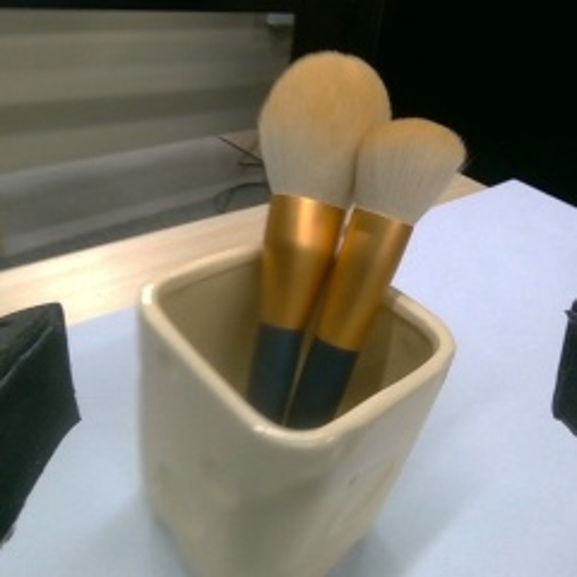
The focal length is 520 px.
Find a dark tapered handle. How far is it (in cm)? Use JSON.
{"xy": [328, 366], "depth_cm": 17.9}
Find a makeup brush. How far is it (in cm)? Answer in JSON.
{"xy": [409, 150], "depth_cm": 16.2}
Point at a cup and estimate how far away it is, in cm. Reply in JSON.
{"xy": [268, 491], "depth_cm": 13.8}
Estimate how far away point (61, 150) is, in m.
1.379
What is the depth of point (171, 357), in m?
0.148
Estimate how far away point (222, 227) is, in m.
0.458
